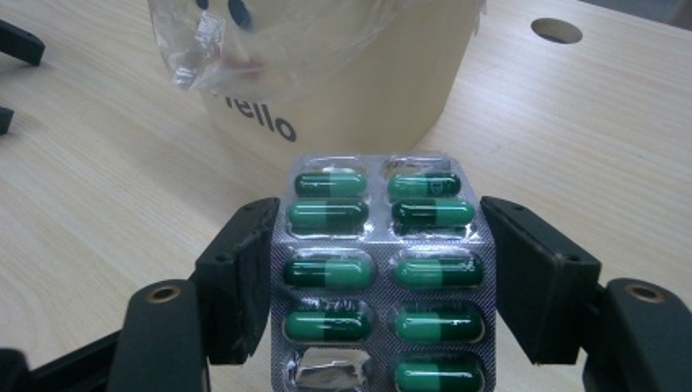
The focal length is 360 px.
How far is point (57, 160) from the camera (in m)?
0.233
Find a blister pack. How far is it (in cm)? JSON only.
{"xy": [382, 247], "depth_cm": 7.9}
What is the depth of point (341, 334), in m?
0.075
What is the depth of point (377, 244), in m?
0.079
